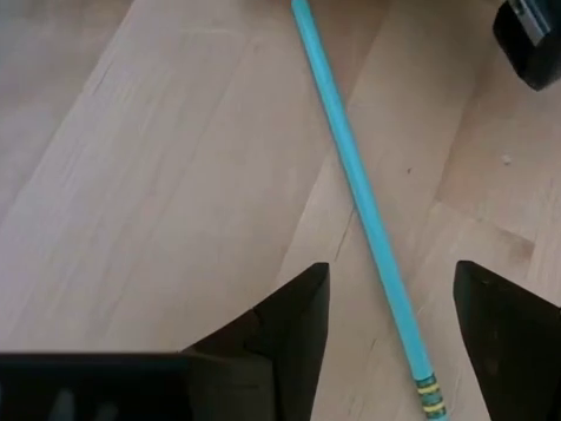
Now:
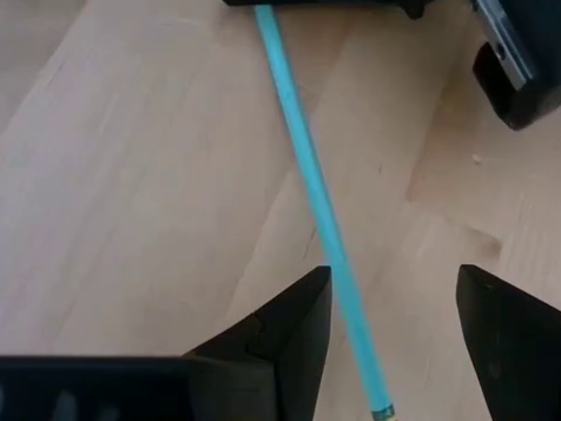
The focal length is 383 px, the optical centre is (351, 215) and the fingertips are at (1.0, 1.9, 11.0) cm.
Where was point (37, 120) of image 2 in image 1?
[79, 132]
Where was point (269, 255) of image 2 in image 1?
[300, 258]
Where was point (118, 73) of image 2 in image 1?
[156, 82]
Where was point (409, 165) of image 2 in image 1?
[439, 165]
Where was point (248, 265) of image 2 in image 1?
[280, 268]
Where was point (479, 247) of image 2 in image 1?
[510, 248]
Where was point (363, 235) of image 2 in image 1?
[394, 236]
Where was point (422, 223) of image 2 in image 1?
[453, 224]
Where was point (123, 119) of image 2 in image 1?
[160, 127]
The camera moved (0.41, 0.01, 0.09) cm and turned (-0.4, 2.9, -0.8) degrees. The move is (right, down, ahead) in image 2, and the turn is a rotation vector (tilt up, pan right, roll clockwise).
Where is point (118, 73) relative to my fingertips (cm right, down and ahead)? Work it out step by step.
Match in image 1: (156, 82)
Lens distortion: small, but the shift is too small to rely on once the turn is undone
Estimated depth ≈ 13.5 cm
Right of the camera = (x - centre x) * depth / focal length = (118 - 351) * 13.5 / 383 = -8.2 cm
Down from the camera = (y - centre y) * depth / focal length = (73 - 215) * 13.5 / 383 = -5.0 cm
Offset = (right, down, depth) - fingertips = (-8.2, -5.0, 13.5) - (1.0, 1.9, 11.0) = (-9.2, -6.9, 2.5) cm
Between the fingers? no
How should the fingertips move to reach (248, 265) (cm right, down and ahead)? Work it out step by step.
Match in image 1: (280, 268)
Lens distortion: small, but the shift is too small to rely on once the turn is undone
Estimated depth ≈ 13.6 cm
Right of the camera = (x - centre x) * depth / focal length = (248 - 351) * 13.6 / 383 = -3.7 cm
Down from the camera = (y - centre y) * depth / focal length = (265 - 215) * 13.6 / 383 = 1.8 cm
Offset = (right, down, depth) - fingertips = (-3.7, 1.8, 13.6) - (1.0, 1.9, 11.0) = (-4.7, -0.1, 2.6) cm
Between the fingers? no
